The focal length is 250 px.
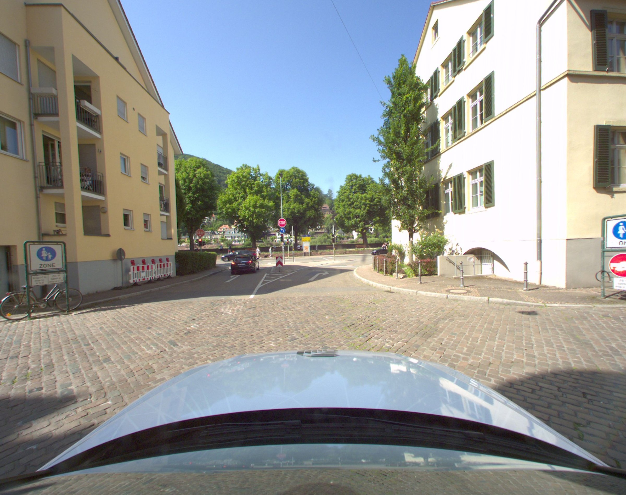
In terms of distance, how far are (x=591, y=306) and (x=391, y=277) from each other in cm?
675

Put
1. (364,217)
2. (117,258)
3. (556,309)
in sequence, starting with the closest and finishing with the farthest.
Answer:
(556,309), (117,258), (364,217)

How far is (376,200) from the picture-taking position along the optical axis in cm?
4728

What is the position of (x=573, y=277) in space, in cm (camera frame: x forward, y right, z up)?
(777, 803, -90)

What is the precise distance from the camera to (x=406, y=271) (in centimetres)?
1293

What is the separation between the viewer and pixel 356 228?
162 ft

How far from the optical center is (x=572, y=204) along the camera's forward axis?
7.77 metres

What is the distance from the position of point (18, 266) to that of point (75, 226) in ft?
7.00

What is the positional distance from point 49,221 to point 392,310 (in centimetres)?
1352

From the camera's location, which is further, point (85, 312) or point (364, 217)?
point (364, 217)

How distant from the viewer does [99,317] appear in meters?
6.66

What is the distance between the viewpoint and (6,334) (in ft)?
18.0

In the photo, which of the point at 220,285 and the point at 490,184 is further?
the point at 220,285

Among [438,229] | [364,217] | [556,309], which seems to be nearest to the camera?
[556,309]

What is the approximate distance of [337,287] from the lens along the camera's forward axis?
35.2 ft

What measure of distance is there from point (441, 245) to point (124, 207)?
15.9m

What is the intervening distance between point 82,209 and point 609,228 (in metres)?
17.6

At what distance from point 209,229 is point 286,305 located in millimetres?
24290

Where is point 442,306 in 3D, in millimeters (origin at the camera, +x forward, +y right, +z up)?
(6784, 3475, -1561)

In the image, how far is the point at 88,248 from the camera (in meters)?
10.6

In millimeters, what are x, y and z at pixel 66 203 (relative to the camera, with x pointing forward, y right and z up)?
(10008, -9656, 1682)

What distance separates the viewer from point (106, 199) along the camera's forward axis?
38.7 ft

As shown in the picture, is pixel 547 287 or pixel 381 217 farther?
pixel 381 217
